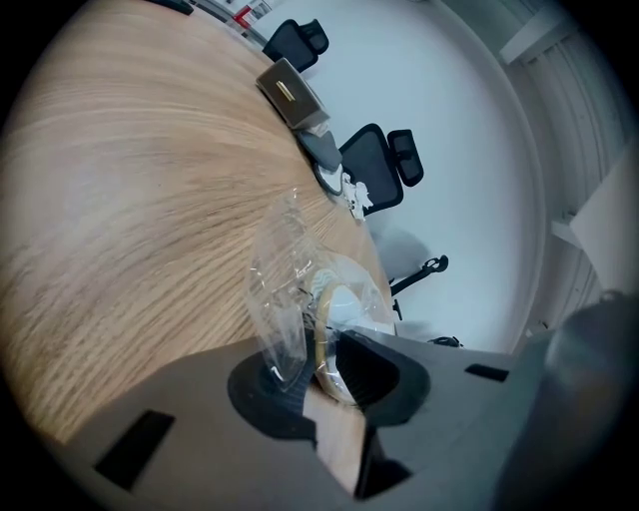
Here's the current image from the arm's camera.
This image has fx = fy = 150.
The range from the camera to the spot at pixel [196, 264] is 62 millimetres.
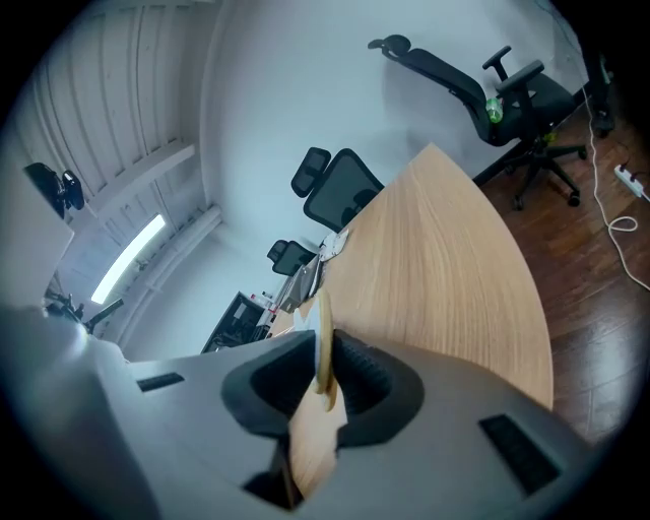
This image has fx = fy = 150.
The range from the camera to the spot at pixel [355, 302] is 301 millimetres.
